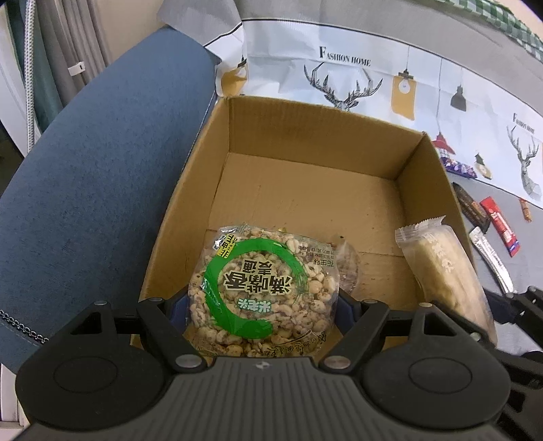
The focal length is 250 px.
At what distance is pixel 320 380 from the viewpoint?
0.170ft

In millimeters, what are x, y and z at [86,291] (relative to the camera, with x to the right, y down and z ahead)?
(-138, 50, 155)

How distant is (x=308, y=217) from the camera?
31.7cm

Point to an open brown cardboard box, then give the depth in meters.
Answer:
(420, 176), 0.287 meters

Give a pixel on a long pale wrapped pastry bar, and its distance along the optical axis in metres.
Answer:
(441,265), 0.135 metres

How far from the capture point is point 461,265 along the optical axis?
0.133m

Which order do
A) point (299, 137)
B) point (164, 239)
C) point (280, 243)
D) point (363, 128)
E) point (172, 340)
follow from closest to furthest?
point (172, 340)
point (280, 243)
point (164, 239)
point (363, 128)
point (299, 137)

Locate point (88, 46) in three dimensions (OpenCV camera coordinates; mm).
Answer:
(-549, -561, 483)

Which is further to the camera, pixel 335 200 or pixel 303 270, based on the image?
pixel 335 200

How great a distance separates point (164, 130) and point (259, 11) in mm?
367

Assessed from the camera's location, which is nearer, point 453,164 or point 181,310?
point 181,310

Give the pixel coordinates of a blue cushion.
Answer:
(95,176)

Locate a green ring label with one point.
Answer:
(263, 288)

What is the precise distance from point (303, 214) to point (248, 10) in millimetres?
443

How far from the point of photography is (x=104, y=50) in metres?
0.572

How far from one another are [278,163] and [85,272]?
286mm

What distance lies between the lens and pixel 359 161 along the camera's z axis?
339 millimetres

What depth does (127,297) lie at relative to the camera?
0.624 ft

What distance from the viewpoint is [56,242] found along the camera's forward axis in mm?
149

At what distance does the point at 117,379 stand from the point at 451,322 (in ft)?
0.348

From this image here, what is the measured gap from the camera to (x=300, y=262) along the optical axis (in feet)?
0.424
